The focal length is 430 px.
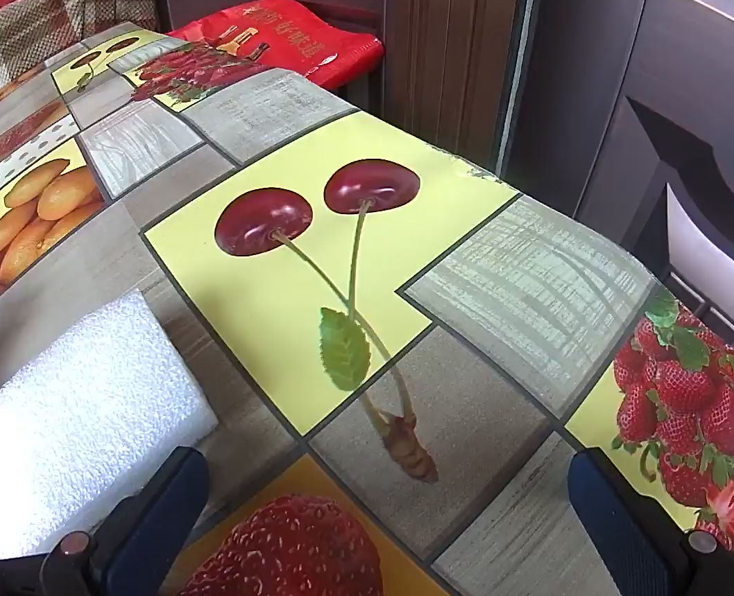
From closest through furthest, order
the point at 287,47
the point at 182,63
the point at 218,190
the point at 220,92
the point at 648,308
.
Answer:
1. the point at 648,308
2. the point at 218,190
3. the point at 220,92
4. the point at 182,63
5. the point at 287,47

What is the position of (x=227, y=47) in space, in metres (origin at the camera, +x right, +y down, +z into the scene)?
(-0.218, -0.389, 0.554)

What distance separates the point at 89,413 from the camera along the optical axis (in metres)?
0.09

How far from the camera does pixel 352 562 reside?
0.09 m

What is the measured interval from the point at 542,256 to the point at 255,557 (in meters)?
0.13

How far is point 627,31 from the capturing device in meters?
0.26

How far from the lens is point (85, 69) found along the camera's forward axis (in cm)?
32.9

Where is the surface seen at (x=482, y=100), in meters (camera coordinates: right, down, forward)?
(0.086, -0.153, 0.296)

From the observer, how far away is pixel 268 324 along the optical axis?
134 mm

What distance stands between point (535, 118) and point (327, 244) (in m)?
0.33

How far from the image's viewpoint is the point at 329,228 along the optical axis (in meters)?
0.16

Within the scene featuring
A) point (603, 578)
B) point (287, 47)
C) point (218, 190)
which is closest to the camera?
point (603, 578)

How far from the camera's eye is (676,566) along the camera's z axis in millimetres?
49

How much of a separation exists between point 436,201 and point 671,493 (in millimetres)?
132

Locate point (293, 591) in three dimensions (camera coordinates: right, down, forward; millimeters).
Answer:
(-19, 71, 86)

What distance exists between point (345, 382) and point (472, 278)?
0.06 m

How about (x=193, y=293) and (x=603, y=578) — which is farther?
(x=193, y=293)

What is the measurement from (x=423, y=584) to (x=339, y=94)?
21.44 inches

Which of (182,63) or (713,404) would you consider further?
(182,63)

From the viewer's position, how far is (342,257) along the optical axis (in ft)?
0.49

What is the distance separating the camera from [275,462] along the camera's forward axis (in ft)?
0.35

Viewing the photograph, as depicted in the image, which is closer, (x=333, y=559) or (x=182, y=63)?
(x=333, y=559)

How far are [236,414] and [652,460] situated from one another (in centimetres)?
12.2
